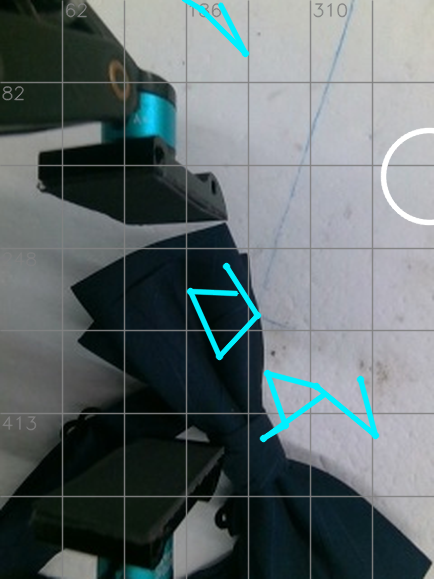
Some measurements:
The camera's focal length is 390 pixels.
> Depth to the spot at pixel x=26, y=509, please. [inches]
3.7 in
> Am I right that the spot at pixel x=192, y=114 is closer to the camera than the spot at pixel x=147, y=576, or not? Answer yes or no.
no
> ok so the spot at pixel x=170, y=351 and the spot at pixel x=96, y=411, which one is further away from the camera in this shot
the spot at pixel x=96, y=411
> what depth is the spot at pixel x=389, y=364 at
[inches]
4.9 in
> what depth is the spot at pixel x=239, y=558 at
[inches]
4.0 in
